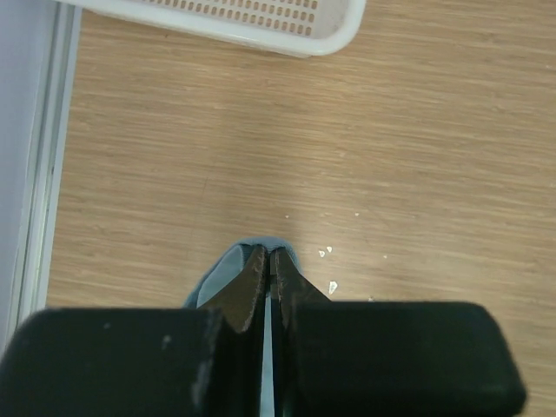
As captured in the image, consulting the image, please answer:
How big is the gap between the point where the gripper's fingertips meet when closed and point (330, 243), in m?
0.259

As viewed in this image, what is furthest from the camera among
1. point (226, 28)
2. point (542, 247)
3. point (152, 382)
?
point (542, 247)

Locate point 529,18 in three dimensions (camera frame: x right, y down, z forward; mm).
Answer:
(289, -221, 389)

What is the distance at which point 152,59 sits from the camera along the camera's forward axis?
40.8 cm

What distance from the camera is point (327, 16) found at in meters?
0.390

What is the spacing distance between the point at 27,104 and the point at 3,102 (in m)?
0.026

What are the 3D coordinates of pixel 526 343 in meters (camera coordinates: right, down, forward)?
(0.288, 0.154, 0.391)

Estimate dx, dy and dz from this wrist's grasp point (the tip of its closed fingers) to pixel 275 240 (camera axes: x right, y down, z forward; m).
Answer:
(0.000, 0.015, 0.232)

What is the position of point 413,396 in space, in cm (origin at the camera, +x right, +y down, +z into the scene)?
(1.2, 1.6, 2.9)

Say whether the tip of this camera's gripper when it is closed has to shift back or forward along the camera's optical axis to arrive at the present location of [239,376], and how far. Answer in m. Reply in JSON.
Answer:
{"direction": "back", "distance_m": 0.095}

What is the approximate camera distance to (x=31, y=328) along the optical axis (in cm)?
3.3

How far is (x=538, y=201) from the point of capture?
389 millimetres

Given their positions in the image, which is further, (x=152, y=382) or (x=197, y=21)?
(x=197, y=21)

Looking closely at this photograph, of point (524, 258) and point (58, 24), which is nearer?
point (524, 258)

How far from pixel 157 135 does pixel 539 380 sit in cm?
53.1

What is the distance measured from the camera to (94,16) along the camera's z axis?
0.411 metres

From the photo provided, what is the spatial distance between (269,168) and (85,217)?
23.2cm

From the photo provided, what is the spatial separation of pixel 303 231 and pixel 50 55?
0.386 metres

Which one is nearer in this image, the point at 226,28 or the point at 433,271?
the point at 226,28

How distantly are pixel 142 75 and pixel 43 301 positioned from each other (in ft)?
0.994

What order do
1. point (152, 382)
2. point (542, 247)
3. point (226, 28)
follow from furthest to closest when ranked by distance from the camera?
point (542, 247)
point (226, 28)
point (152, 382)

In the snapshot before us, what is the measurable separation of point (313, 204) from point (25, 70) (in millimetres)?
399

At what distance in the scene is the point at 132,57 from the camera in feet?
1.341

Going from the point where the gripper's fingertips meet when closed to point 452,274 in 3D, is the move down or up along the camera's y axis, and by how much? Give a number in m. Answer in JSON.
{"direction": "down", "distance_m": 0.056}

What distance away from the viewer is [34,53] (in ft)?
1.404

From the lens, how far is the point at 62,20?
0.418 metres

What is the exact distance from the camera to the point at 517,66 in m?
0.390
